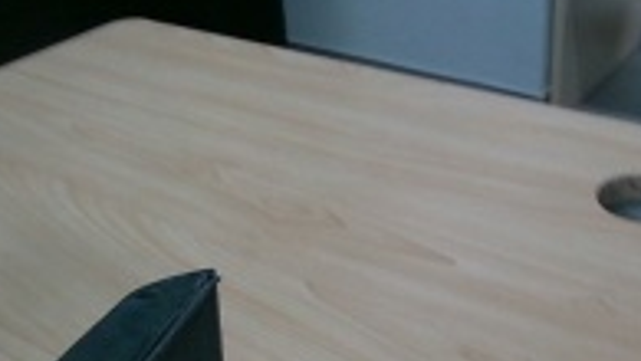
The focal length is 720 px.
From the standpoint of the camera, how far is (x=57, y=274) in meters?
0.400

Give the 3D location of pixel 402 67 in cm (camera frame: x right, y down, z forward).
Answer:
(21.7, -28.8, 187.2)

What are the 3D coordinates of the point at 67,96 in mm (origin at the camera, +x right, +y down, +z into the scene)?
(-197, -64, 609)

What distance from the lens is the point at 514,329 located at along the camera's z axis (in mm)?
311

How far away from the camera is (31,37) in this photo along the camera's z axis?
160.4 centimetres

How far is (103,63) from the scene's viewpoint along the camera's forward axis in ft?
2.170

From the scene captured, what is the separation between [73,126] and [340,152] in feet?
0.694

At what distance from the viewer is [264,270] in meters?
0.375

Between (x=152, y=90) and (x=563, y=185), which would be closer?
(x=563, y=185)

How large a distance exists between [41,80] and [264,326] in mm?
400

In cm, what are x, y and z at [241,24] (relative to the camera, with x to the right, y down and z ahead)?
(-16.5, -33.7, 165.3)

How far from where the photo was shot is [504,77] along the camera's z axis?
5.528 ft

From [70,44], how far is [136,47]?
0.070 meters

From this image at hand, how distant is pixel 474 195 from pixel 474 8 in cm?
133.8

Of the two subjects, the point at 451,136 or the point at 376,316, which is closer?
the point at 376,316

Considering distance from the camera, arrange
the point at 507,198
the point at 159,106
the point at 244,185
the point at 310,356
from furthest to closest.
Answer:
the point at 159,106 → the point at 244,185 → the point at 507,198 → the point at 310,356

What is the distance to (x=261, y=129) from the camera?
0.517 metres

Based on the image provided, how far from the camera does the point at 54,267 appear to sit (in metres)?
0.405

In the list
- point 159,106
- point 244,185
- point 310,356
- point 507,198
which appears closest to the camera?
point 310,356

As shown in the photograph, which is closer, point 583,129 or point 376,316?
point 376,316

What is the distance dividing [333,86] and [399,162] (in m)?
0.134

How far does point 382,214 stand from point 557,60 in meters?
1.311

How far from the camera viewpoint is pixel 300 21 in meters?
2.035
